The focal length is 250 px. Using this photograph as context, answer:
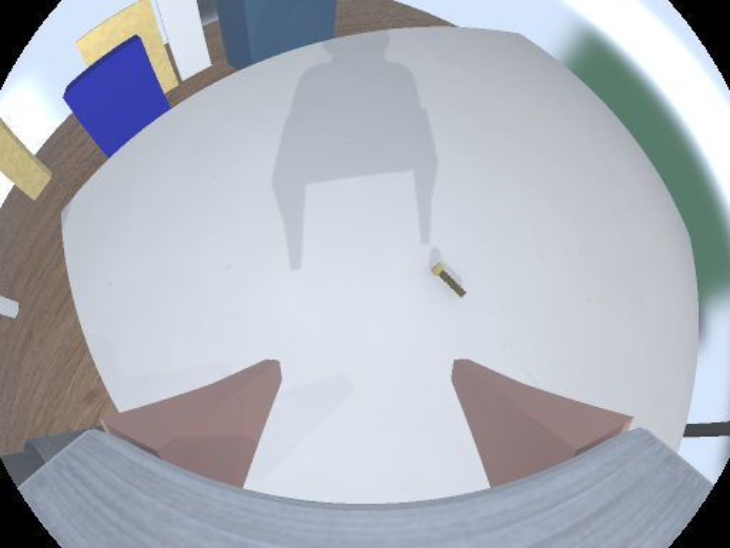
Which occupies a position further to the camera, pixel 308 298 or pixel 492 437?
pixel 308 298

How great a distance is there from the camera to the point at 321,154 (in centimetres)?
16.6

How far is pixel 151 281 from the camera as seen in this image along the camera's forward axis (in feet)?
0.40

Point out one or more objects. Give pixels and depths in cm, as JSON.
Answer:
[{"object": "bolt", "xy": [448, 280], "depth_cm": 14.5}]

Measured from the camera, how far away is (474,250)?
0.525 feet

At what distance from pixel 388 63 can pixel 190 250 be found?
28.3cm

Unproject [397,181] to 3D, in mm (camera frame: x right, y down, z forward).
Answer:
(22, -64, 167)

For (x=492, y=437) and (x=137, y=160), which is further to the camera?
(x=137, y=160)

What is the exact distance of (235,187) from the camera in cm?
15.0

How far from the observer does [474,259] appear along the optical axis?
0.16m

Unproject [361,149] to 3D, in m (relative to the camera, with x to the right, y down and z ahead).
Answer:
(-0.003, -0.092, 0.173)

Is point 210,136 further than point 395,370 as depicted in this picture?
Yes

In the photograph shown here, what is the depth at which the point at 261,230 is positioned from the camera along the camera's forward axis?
144 millimetres

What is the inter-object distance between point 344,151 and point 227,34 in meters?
2.31

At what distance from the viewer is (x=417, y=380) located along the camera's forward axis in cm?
13.0

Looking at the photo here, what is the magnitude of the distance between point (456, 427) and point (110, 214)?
29.7cm

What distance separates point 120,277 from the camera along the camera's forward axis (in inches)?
4.68

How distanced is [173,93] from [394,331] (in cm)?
257.2
